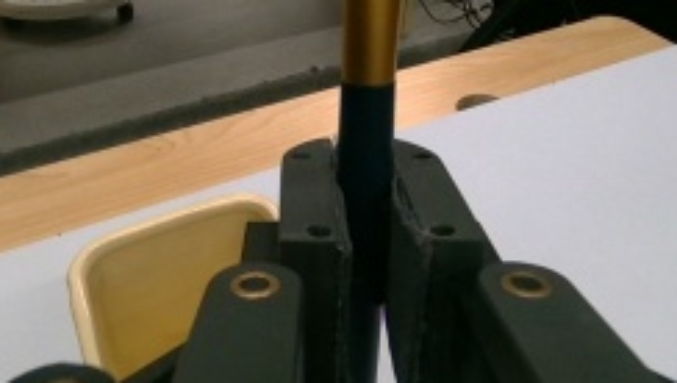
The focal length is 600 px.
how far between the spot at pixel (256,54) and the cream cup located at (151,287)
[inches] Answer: 58.5 in
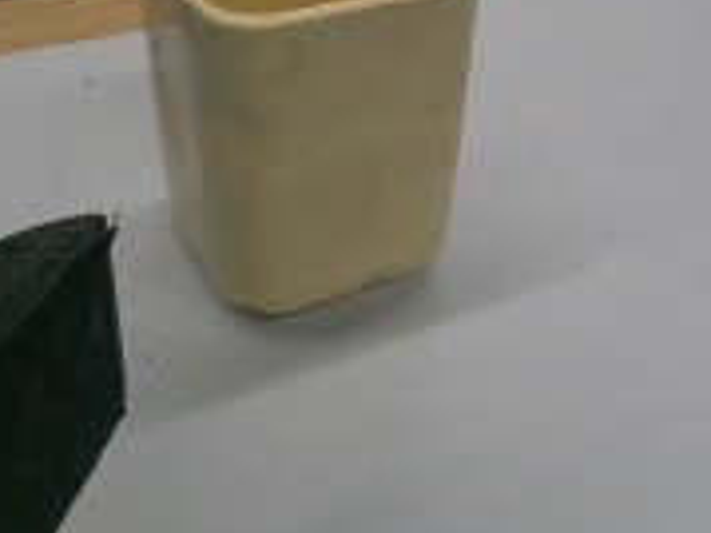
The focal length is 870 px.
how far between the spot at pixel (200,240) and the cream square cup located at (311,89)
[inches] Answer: 2.9 in
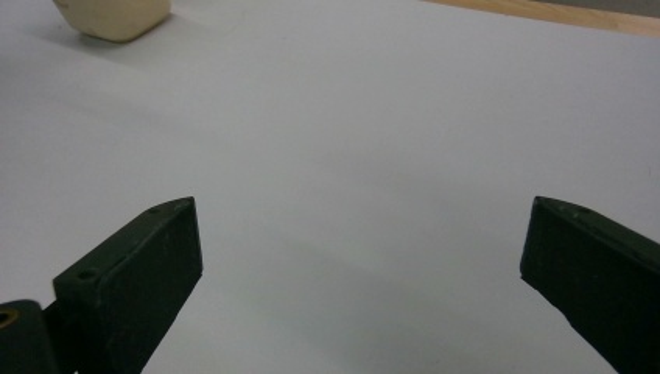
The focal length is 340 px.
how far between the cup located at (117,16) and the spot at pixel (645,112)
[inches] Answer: 16.7 in
